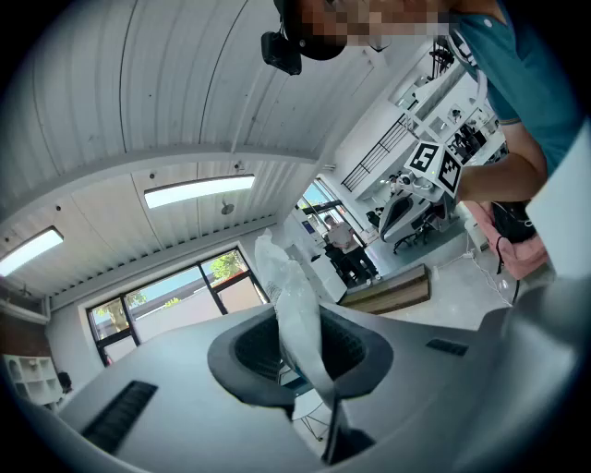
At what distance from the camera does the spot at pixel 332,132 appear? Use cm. 237.4
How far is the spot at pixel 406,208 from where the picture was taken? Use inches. 9.6
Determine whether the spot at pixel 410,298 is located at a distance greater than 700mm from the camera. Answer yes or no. yes
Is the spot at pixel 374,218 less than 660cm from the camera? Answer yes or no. yes
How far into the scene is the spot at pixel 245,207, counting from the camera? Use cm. 313.9
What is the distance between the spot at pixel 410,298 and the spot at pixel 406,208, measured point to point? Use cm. 242.5
